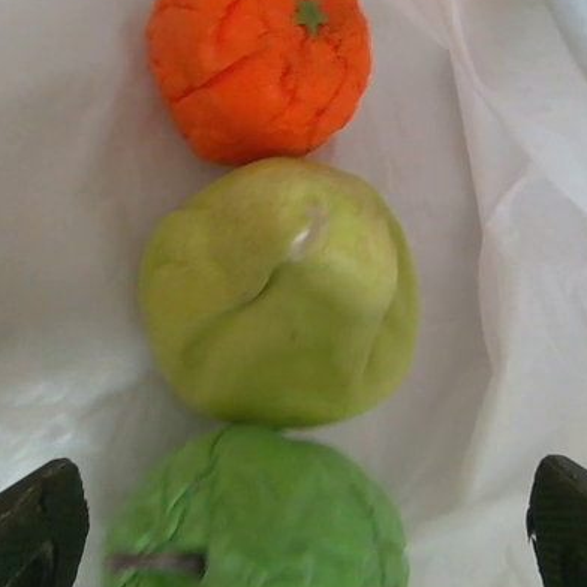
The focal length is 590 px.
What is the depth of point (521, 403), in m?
0.231
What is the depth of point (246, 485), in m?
0.128
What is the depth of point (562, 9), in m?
0.265
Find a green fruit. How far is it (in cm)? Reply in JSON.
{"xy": [256, 539], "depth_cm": 12.0}
